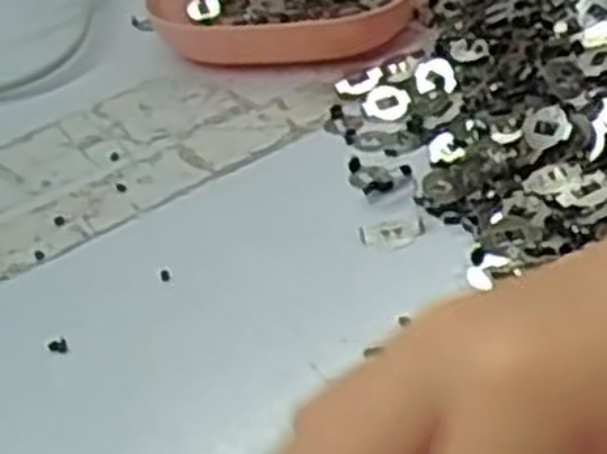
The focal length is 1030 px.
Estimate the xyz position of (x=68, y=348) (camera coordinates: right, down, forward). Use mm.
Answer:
(-76, 39, 336)

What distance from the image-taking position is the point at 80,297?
1.164 feet

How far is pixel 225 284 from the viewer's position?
352mm

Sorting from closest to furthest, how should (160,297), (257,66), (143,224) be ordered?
(160,297)
(143,224)
(257,66)

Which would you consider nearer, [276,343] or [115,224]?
[276,343]

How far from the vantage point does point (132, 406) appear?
0.313m

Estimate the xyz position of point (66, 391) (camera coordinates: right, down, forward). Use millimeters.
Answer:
(-73, 51, 321)

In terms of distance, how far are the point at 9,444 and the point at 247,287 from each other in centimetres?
9.2

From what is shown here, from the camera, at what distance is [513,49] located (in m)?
0.411

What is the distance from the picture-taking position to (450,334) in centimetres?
19.6

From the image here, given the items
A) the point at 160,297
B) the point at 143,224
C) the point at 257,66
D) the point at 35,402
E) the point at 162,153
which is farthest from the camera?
the point at 257,66

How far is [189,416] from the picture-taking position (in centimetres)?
30.7

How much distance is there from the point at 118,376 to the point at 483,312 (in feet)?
0.515

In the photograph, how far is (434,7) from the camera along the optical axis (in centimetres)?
50.5

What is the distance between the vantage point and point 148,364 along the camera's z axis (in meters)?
0.326

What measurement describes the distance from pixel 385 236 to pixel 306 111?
100mm

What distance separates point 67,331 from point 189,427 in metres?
0.063

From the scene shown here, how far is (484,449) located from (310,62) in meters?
0.321

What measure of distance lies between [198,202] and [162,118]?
73 millimetres

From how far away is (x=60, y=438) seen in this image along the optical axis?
305 millimetres

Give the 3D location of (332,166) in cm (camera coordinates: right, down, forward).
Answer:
(1.2, -2.4, 40.5)

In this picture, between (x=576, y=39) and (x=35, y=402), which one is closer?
(x=35, y=402)
